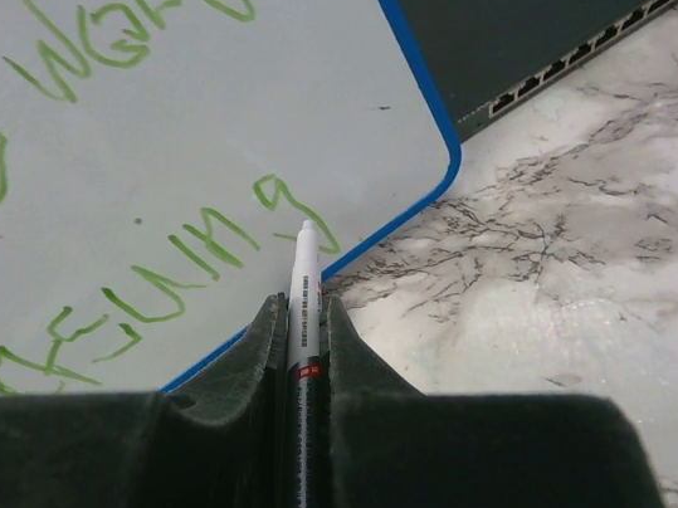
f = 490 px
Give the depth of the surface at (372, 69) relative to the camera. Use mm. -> approximately 181 mm
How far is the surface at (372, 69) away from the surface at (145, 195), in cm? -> approximately 9.6 cm
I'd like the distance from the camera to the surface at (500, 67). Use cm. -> approximately 23.9 cm
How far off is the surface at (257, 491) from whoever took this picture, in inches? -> approximately 2.9 in
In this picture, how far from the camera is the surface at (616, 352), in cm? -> approximately 21.2 cm
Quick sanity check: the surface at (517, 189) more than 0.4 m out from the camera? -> no
